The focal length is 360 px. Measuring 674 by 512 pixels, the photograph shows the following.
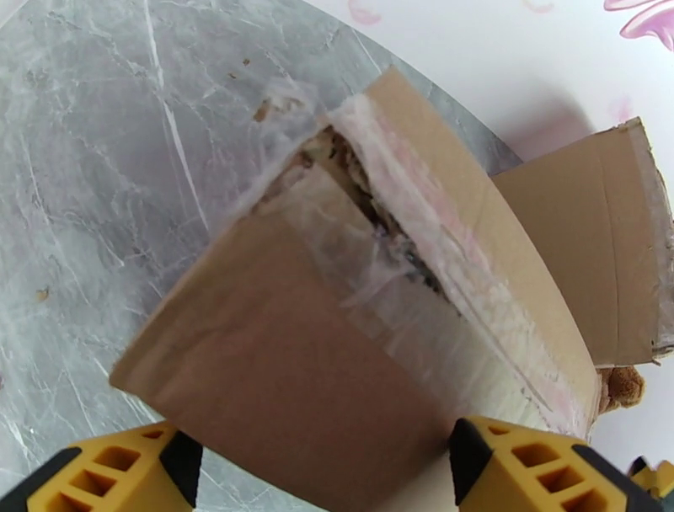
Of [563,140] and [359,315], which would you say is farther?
[563,140]

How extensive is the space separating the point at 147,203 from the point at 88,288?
72 mm

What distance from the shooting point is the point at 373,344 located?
9.2 cm

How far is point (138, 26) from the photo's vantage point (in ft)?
0.737

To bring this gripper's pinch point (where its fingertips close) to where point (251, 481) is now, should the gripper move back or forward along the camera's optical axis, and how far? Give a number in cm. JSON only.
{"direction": "forward", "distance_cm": 12.7}

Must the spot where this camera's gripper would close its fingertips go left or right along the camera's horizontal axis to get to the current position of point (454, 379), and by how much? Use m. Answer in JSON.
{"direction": "right", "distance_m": 0.037}

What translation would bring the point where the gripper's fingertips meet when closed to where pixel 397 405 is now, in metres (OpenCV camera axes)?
(0.017, -0.008, 0.003)

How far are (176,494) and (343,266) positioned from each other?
0.075 m

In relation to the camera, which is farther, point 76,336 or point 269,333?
point 76,336

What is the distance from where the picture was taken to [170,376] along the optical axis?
0.070m

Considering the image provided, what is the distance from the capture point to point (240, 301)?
79mm

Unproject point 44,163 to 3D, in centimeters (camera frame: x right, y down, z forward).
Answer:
(-20.4, -7.2, 18.0)

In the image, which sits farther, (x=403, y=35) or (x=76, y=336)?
(x=403, y=35)

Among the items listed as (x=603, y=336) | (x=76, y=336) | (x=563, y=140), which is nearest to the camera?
(x=76, y=336)

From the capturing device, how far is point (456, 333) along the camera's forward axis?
104 millimetres

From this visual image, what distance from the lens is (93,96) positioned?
0.665 ft

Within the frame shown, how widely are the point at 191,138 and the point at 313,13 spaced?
0.224 m

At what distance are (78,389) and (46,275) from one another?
3.04 inches

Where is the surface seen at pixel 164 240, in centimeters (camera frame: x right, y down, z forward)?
(-11.1, -1.6, 22.1)

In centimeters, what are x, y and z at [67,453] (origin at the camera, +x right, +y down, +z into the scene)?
(-6.3, 4.6, 5.6)

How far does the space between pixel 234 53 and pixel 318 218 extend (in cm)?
26.6

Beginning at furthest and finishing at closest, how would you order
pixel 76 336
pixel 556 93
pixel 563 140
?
pixel 563 140 > pixel 556 93 > pixel 76 336

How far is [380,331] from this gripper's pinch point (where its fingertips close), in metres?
0.033

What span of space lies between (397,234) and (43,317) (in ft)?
0.726

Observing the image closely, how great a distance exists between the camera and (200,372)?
0.074 meters

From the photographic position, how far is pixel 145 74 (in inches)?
8.89

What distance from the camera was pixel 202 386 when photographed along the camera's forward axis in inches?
2.89
